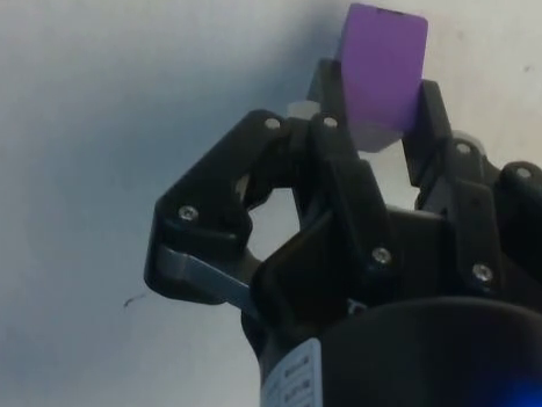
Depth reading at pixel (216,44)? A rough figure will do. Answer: 11 inches
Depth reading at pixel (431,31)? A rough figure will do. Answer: 11 inches
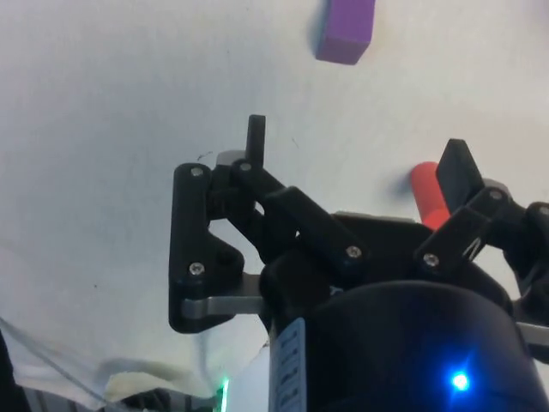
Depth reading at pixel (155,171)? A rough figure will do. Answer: 17 inches
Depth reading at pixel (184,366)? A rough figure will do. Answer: 25 inches
